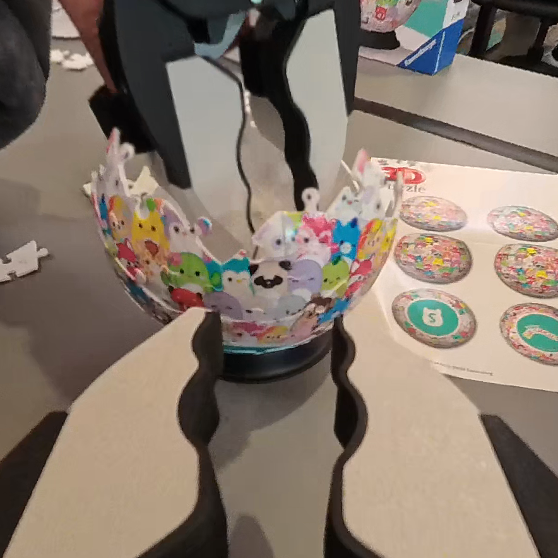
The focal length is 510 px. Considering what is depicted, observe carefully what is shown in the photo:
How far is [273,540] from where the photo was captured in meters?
0.182

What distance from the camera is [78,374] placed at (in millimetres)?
245

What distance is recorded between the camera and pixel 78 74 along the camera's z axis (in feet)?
1.735

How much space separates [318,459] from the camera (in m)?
0.209

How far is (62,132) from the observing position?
1.444 feet

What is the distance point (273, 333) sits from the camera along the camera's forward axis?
0.196m

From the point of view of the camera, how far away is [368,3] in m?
0.541

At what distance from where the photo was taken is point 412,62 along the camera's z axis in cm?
54.1

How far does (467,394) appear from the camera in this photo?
23.7 cm
